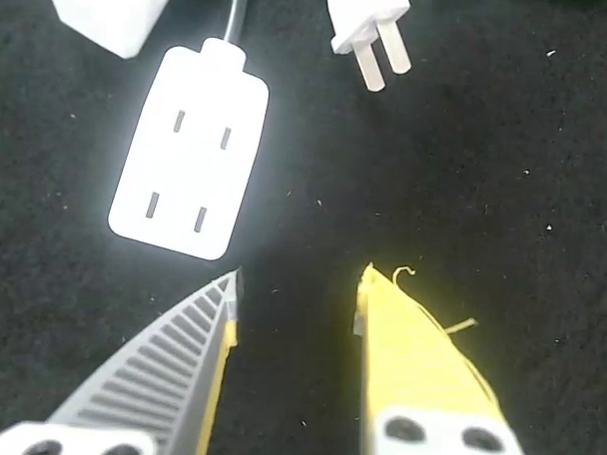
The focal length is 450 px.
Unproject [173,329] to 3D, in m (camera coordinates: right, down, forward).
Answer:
(-0.029, 0.022, 0.099)

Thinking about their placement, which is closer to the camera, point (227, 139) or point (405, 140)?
point (227, 139)

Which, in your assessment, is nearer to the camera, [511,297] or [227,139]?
[227,139]

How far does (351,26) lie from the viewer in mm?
127

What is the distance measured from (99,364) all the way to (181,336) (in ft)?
0.159

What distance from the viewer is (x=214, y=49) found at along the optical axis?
0.116 m

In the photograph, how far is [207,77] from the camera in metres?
0.110

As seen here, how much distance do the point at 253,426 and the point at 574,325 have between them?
12.9cm

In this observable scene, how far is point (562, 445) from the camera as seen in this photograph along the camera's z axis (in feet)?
0.614

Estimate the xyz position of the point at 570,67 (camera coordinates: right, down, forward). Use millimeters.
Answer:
(96, -58, 167)

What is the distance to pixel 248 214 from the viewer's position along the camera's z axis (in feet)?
0.450

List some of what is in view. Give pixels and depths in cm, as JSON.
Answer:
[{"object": "black counter", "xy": [498, 189], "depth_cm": 16.4}, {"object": "loose two-prong plug", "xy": [371, 31], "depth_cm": 12.8}, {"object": "white four-slot outlet block", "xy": [191, 154], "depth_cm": 10.9}]

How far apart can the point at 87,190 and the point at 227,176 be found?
0.135ft

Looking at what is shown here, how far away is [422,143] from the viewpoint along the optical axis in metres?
0.152

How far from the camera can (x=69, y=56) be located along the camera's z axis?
0.117 metres

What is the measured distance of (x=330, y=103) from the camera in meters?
0.141

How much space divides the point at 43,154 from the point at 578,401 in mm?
211

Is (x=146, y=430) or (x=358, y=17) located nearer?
(x=146, y=430)
